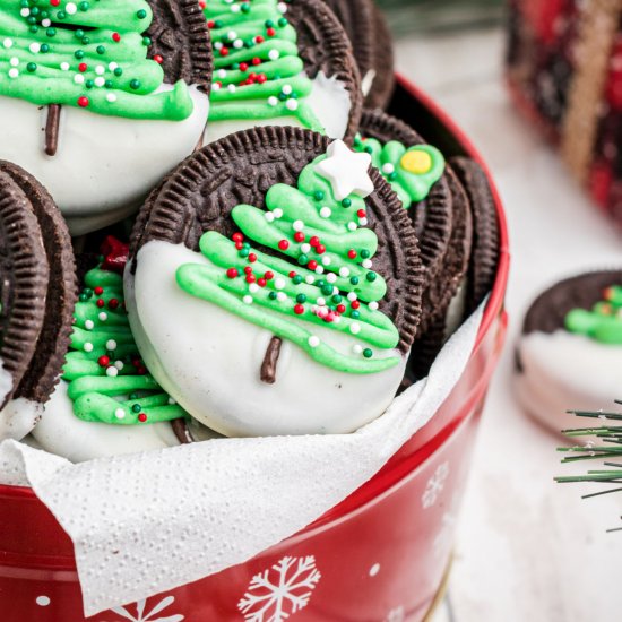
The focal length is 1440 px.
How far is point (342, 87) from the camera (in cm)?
23.9
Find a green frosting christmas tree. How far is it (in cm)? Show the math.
Location: (305, 266)
Edge pixels: (274, 187), (351, 372)
Apparent size = sqrt((351 - 274)**2 + (372 - 187)**2) = 200 px
Real size ~ 3.0 cm
Distance from the camera = focal length * real size / apparent size = 1440 * 3.0 / 200 = 21.6 cm
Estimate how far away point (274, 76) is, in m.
0.233
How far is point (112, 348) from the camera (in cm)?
22.2
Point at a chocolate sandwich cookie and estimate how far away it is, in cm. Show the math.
Location: (275, 285)
Edge pixels: (245, 131), (304, 432)
Apparent size = sqrt((304 - 245)**2 + (432 - 131)**2) = 307 px
Real size ~ 4.6 cm
Distance from the camera = focal length * real size / apparent size = 1440 * 4.6 / 307 = 21.6 cm
